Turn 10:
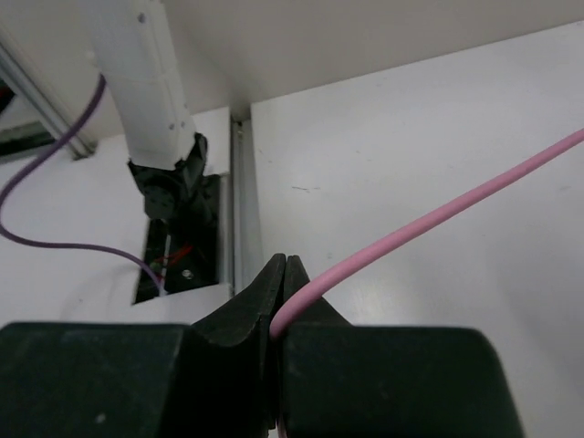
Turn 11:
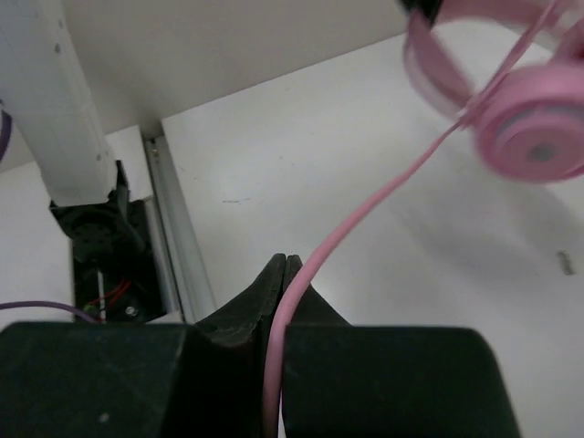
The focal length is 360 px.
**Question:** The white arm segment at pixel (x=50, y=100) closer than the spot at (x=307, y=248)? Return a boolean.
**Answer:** True

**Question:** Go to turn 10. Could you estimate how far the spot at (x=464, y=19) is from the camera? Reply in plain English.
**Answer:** About 635 millimetres from the camera.

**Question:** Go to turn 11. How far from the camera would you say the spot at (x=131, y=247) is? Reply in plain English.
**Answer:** Its depth is about 434 millimetres.

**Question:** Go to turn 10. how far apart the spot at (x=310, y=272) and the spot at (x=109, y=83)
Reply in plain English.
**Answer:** It's about 281 millimetres.

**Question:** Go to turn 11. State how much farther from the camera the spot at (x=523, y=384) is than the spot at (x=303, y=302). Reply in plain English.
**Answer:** It's 244 millimetres farther away.

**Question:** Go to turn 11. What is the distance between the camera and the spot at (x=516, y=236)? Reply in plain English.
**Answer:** About 431 millimetres from the camera.

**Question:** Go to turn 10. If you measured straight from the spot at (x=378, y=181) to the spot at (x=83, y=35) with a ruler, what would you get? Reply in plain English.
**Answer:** roughly 511 millimetres

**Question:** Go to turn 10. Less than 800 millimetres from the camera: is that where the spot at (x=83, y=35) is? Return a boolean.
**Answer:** True

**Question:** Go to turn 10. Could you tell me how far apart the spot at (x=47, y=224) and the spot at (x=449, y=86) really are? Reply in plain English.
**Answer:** It's about 711 millimetres.

